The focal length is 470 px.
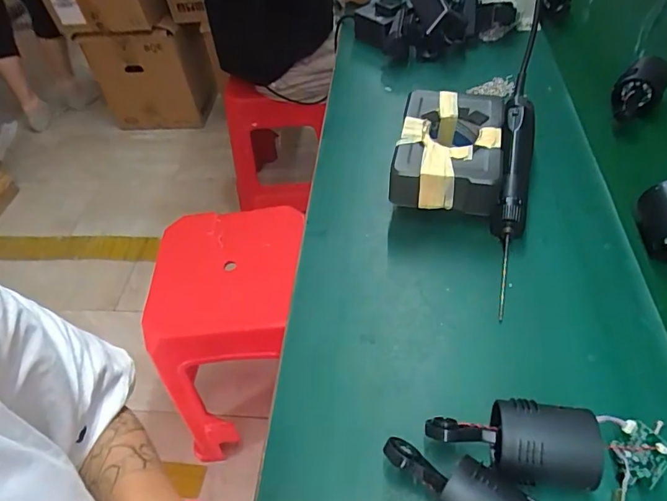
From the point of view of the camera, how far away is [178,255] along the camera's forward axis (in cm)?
91.9

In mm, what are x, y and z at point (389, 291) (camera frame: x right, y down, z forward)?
(58, 43, 492)

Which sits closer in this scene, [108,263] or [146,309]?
[146,309]

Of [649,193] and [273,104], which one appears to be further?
[273,104]

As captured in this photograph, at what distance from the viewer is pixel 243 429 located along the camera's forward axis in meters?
1.174

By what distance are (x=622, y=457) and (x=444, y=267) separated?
0.219 m

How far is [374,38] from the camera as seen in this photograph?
33.32 inches

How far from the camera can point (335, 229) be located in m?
0.543

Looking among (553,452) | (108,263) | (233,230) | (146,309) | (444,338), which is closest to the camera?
(553,452)

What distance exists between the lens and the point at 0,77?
7.486ft

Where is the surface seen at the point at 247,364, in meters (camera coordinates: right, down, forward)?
(-0.216, 0.284, 1.183)

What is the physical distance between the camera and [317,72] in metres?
1.207

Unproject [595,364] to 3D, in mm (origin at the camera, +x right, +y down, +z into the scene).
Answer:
(228, 99, 411)

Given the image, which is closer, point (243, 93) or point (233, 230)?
point (233, 230)

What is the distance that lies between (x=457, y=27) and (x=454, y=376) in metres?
0.630

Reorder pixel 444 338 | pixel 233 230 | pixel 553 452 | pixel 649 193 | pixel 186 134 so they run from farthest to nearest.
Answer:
pixel 186 134 > pixel 233 230 > pixel 649 193 > pixel 444 338 > pixel 553 452

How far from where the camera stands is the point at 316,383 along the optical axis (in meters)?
0.460

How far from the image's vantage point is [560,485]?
335 mm

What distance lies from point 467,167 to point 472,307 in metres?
0.148

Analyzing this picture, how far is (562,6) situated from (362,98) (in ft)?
1.416

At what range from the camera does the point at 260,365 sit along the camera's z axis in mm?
1178

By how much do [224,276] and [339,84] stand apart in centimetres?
39.8

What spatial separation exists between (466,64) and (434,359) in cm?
57.9
